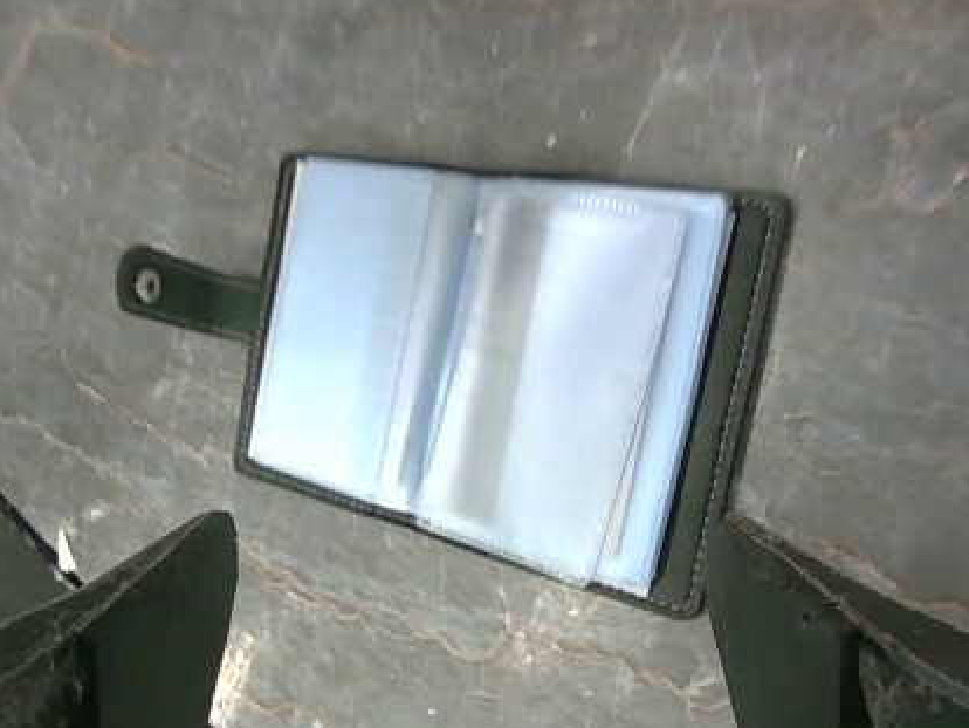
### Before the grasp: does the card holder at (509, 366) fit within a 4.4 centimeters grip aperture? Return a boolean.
False

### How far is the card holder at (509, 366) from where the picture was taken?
Roughly 24.1 centimeters.

